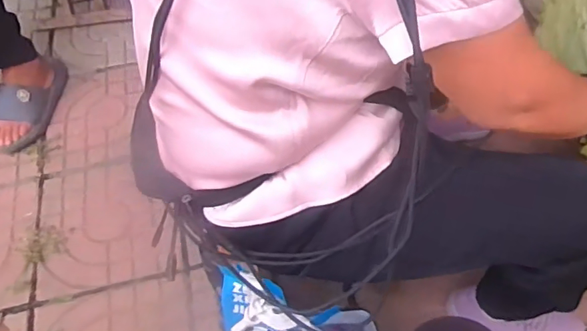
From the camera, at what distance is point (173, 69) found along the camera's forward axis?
458mm

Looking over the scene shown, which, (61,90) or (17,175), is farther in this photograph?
(61,90)

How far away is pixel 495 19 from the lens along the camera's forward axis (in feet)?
1.323

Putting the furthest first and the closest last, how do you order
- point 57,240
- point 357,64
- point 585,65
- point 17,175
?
point 17,175 → point 57,240 → point 585,65 → point 357,64

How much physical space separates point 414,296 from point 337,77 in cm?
56.5

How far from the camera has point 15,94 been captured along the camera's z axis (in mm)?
1228

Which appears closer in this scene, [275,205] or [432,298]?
[275,205]

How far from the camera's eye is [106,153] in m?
1.190

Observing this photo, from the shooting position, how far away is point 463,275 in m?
0.869

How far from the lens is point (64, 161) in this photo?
3.913ft

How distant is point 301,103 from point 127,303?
2.162ft

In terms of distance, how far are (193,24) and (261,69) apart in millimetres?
67

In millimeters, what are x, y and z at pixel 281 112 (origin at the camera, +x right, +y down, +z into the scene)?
(-11, -52, 488)

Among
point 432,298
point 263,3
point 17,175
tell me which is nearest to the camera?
point 263,3

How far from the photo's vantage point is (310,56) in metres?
0.442

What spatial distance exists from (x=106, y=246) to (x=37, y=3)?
98.4 centimetres

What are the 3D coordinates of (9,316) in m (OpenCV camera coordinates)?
(-0.549, 0.294, 0.969)

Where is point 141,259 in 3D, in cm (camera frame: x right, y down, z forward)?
(-31.2, 19.5, 101.9)

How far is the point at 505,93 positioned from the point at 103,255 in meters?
0.867

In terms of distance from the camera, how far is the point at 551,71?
0.463 m

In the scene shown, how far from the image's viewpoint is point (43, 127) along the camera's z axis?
1.282 m

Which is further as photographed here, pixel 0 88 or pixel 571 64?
pixel 0 88

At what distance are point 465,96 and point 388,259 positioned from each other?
0.178 metres
